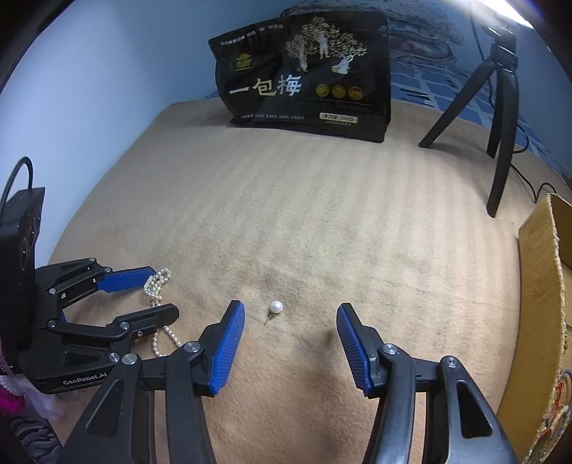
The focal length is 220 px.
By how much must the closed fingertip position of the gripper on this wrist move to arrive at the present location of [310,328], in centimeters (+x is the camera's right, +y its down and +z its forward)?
(1.3, 1.5, 0.5)

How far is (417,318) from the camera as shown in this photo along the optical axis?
0.401 ft

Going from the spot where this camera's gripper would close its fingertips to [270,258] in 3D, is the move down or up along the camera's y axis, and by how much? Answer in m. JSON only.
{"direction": "up", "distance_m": 0.028}

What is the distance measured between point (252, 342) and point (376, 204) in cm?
14.8

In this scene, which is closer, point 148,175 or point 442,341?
point 442,341

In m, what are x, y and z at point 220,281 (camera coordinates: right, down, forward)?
(-0.052, 0.026, 0.164)

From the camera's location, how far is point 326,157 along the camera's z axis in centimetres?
22.0

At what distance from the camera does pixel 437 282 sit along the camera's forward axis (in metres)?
0.131

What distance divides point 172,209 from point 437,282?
265 millimetres

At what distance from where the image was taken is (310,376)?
0.387ft

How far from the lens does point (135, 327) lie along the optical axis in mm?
118

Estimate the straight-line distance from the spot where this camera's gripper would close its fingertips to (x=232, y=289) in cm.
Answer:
5.2

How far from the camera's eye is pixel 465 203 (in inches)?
6.34

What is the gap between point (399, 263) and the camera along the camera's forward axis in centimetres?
14.5

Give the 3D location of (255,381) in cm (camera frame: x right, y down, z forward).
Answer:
(-2.1, 8.5, 12.1)

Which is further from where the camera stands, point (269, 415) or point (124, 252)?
point (124, 252)

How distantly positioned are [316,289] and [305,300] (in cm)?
1.0

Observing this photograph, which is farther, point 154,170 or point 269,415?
point 154,170

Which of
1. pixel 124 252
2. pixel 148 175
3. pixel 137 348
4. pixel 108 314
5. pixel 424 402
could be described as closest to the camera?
pixel 424 402

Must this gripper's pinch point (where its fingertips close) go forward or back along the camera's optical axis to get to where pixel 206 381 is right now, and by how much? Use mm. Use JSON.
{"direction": "back", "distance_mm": 70}

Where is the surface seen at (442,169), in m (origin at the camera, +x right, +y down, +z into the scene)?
(0.171, -0.087, 0.188)

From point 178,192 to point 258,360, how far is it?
0.209m

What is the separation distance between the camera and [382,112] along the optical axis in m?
0.195

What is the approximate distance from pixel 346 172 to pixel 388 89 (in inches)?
4.49

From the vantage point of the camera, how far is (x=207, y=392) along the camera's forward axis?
58 mm

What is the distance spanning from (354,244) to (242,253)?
0.087m

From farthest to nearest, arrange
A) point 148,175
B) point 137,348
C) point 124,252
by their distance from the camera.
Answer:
point 148,175 > point 124,252 > point 137,348
